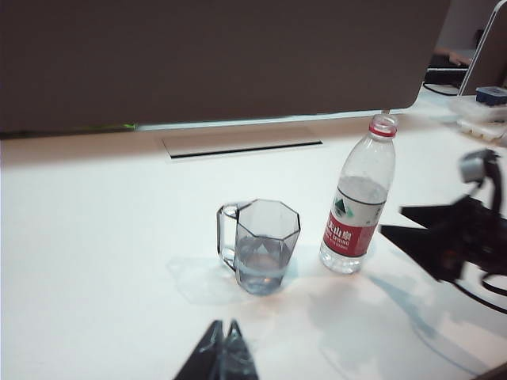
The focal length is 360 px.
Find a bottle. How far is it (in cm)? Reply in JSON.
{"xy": [367, 173], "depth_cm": 44.7}
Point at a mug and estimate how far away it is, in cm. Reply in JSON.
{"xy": [268, 226], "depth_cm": 47.7}
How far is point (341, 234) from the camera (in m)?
0.491
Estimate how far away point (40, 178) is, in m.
0.639
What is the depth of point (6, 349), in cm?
37.4
